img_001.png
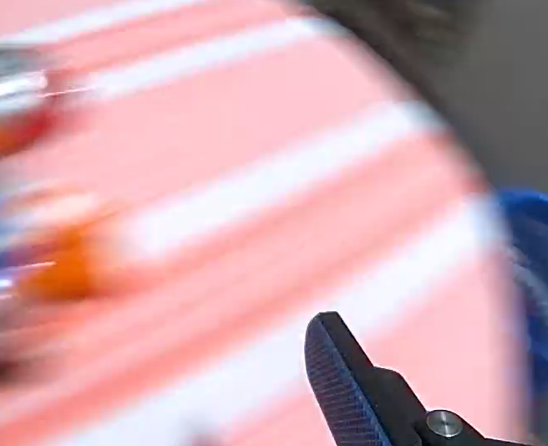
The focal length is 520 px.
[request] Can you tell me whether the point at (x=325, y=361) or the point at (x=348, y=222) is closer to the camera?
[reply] The point at (x=325, y=361).
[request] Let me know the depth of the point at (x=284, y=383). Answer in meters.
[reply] 0.231 m.
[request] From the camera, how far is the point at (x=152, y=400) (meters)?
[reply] 0.212 m.
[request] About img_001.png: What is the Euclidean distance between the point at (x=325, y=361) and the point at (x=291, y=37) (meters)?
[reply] 0.341 m.
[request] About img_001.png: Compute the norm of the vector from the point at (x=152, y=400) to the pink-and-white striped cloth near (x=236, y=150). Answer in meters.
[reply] 0.163 m.
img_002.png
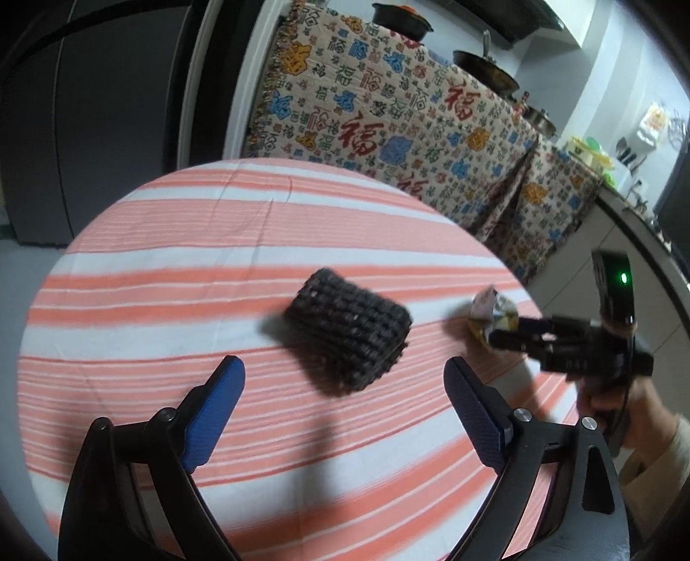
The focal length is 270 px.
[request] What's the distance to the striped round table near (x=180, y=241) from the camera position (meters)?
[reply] 0.208 m.
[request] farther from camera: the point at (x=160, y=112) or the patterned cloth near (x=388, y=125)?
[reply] The patterned cloth near (x=388, y=125).
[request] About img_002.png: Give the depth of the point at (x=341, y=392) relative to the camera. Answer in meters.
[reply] 0.177 m.
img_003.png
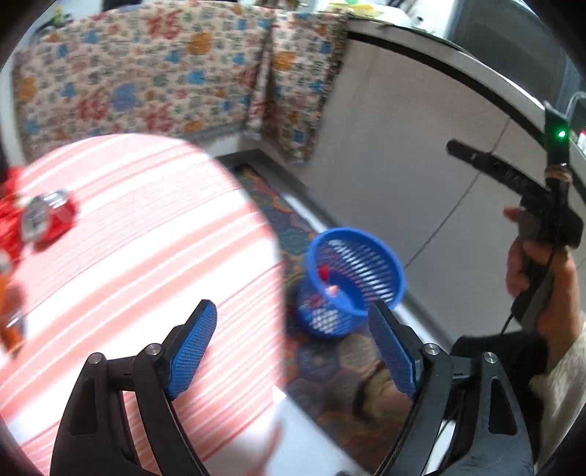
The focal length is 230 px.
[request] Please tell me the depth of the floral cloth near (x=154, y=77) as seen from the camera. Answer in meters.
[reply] 0.467 m.
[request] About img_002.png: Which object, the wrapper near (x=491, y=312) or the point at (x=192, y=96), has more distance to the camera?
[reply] The point at (x=192, y=96).
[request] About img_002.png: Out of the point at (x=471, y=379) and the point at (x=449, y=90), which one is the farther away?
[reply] The point at (x=449, y=90).
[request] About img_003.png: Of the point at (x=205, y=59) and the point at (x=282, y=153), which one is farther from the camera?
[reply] The point at (x=282, y=153).
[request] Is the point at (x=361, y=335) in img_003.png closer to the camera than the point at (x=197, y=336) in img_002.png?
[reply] No.
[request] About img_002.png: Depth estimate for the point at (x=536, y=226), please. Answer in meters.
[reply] 0.797 m.
